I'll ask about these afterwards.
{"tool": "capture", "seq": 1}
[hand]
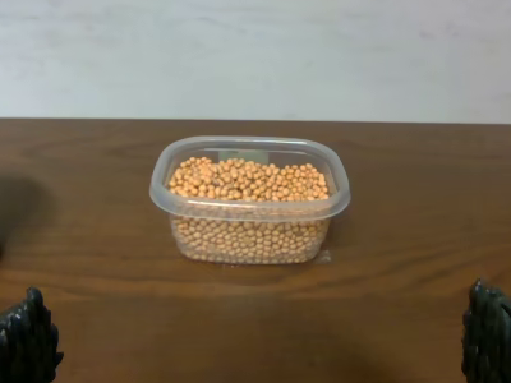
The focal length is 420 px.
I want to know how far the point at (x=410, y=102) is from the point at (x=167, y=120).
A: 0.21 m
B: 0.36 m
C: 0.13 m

B

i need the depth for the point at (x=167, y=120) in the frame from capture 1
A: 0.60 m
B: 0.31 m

A

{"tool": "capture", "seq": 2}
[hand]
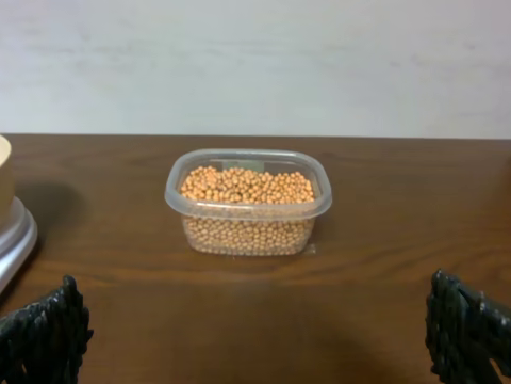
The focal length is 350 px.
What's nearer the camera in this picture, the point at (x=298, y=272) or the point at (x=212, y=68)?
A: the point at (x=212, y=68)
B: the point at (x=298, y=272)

B

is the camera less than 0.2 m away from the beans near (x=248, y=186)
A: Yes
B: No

B

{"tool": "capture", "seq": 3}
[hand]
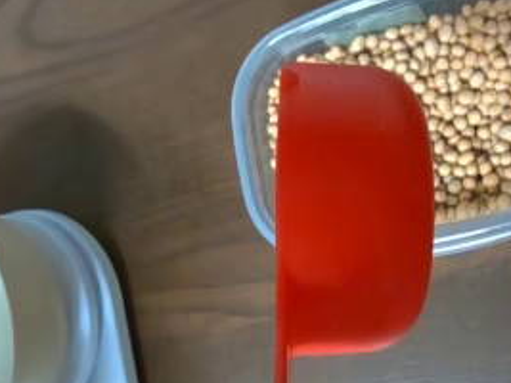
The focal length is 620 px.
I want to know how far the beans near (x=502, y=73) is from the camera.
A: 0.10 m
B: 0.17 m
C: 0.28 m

C

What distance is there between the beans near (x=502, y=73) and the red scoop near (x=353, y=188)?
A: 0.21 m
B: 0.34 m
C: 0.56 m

A

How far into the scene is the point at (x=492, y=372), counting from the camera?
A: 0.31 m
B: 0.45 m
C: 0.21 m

A

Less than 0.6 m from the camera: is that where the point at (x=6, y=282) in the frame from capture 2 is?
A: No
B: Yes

B

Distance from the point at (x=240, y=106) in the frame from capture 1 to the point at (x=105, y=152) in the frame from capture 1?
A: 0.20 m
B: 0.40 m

A

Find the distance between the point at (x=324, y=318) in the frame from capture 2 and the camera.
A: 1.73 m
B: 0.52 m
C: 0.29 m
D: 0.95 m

C

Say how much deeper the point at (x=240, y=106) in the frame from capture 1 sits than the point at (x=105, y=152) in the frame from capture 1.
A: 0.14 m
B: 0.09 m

B

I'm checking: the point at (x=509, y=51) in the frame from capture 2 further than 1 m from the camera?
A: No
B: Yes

A

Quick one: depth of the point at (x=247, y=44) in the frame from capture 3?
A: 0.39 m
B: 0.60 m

A

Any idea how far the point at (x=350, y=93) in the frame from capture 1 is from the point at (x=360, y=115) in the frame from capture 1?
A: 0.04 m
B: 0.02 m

A

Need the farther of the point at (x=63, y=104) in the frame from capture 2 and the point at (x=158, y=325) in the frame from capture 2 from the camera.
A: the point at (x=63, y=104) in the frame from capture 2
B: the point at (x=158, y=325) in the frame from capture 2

A

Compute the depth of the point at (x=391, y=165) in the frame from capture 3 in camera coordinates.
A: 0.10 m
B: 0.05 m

A

